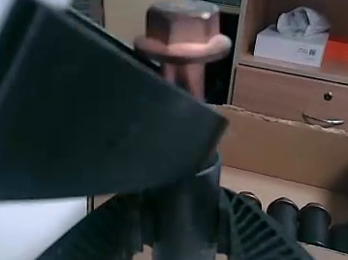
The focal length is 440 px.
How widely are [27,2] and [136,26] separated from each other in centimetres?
103.7

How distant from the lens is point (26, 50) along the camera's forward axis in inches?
2.39

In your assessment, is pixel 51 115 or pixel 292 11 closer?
pixel 51 115

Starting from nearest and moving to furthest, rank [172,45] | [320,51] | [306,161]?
[172,45] → [306,161] → [320,51]

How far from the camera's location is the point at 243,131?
32.6 cm

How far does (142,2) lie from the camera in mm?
1073

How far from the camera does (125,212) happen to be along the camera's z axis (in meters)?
0.118

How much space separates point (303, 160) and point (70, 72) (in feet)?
0.913

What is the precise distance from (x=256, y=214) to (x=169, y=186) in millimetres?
24

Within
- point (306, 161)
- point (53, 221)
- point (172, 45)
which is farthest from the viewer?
point (306, 161)

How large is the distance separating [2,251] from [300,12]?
3.365 ft

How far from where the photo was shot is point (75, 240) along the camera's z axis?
4.14 inches

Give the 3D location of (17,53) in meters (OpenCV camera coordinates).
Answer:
(-0.021, -0.010, 0.061)

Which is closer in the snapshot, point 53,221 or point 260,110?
point 53,221

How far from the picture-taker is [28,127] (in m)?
0.065

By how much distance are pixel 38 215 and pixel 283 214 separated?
0.148 meters

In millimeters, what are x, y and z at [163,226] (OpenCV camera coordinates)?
(-3, 27, 123)

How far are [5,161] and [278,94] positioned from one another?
3.267 ft

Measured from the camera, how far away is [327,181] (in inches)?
12.52

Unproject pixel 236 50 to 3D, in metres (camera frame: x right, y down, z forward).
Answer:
(0.147, -0.191, 1.033)

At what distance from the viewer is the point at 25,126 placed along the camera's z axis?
0.065m

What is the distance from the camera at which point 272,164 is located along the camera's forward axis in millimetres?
328
